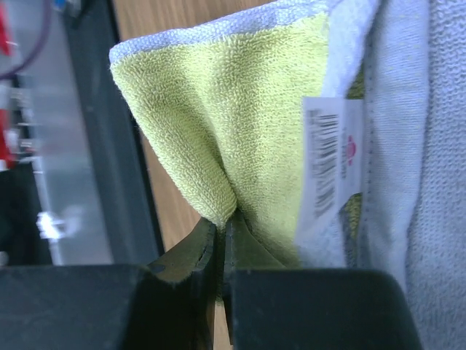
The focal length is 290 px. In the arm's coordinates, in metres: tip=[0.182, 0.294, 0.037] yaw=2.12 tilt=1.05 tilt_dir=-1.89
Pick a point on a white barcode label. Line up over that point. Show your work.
White barcode label: pixel (333, 125)
Going straight down, the gripper lands at: (231, 212)
Error right in the picture ≈ 0.072 m
Error up in the picture ≈ 0.043 m
Picture right, in the arm's axes = (cos(yaw), sin(yaw)) = (cos(2.12), sin(2.12)) = (-0.522, 0.853)
Picture up, in the arm's axes = (-sin(yaw), cos(yaw)) = (-0.853, -0.522)
Move = error right × picture right + error up × picture up = 0.072 × (-0.522, 0.853) + 0.043 × (-0.853, -0.522) = (-0.074, 0.039) m
Goal = tip + move = (0.182, 0.294) + (-0.074, 0.039) = (0.108, 0.333) m
Length of the move = √((-0.074)² + 0.039²) = 0.084 m
Lined up to begin with (within 0.02 m)? 0.084 ≥ 0.02, so no
